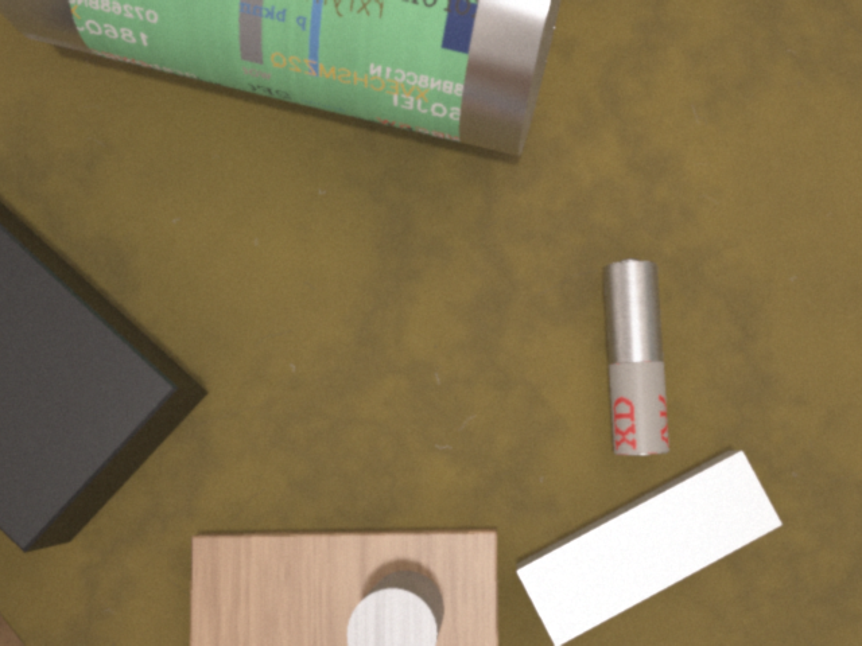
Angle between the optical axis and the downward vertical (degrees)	7
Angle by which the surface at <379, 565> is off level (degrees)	0
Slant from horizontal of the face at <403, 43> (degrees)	43
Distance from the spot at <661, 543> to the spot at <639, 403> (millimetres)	36
